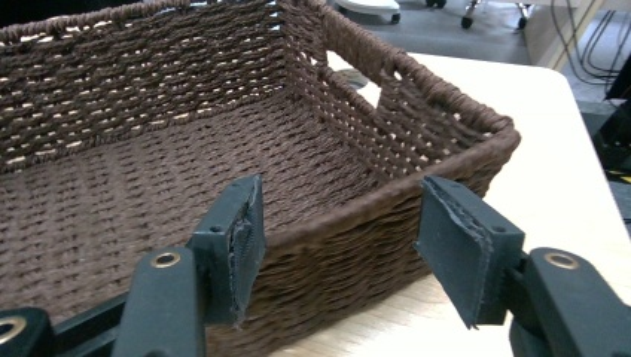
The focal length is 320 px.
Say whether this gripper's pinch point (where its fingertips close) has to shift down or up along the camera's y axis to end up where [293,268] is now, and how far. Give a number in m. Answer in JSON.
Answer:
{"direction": "down", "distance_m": 0.030}

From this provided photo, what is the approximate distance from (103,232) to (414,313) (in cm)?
23.1

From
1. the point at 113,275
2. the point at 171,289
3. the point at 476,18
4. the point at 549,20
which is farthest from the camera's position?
the point at 476,18

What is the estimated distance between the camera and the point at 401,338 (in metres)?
0.20

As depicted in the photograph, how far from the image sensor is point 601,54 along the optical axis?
1.32 metres

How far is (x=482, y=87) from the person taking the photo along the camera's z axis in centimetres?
37.2

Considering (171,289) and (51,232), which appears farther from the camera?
(51,232)

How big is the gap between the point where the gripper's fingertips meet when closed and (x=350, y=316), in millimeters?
128

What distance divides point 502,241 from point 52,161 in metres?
0.38

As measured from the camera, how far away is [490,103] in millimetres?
351

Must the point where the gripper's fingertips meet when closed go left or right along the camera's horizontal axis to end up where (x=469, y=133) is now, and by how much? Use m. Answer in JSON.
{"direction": "right", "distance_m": 0.087}

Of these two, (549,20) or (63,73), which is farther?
(549,20)

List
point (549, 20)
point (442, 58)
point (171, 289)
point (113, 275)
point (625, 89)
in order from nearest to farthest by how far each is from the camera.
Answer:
point (171, 289)
point (113, 275)
point (442, 58)
point (625, 89)
point (549, 20)

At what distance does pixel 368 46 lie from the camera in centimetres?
24.6

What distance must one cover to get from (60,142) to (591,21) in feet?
5.61

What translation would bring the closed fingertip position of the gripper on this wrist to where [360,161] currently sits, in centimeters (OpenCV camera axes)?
(3.1, -2.3, 16.5)

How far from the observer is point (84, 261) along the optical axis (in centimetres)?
22.6

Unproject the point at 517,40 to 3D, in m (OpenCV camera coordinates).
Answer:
(1.040, -0.707, 1.637)

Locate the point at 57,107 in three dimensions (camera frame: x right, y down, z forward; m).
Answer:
(-0.237, -0.066, 0.296)

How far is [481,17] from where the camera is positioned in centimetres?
182.1

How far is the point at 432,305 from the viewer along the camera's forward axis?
21.2 cm

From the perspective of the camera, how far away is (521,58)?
5.036ft

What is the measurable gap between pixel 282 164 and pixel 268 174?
0.053 ft

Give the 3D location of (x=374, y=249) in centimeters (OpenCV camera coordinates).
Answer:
(3.1, 3.6, 16.8)

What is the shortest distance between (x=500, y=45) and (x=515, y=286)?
1.92 metres

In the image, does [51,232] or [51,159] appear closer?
[51,232]

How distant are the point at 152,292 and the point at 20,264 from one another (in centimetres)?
26.2
